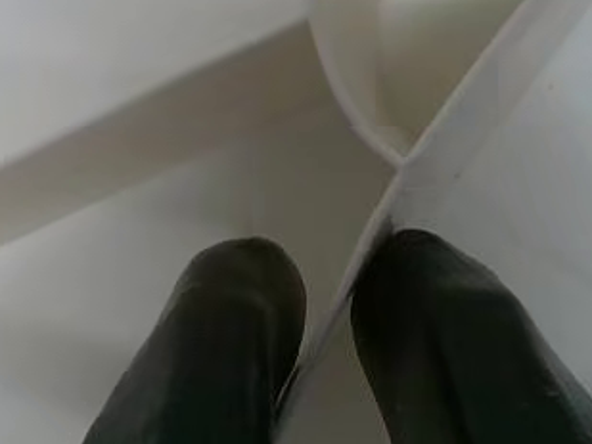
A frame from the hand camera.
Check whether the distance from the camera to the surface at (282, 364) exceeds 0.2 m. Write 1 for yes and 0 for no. 0
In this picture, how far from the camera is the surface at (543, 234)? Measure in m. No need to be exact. 0.11 m
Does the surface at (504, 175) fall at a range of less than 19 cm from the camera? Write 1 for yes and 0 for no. 1
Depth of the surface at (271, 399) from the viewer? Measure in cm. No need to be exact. 7 cm
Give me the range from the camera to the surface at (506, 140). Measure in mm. 111 mm
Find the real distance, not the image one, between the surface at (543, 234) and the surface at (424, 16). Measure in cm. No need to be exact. 4 cm
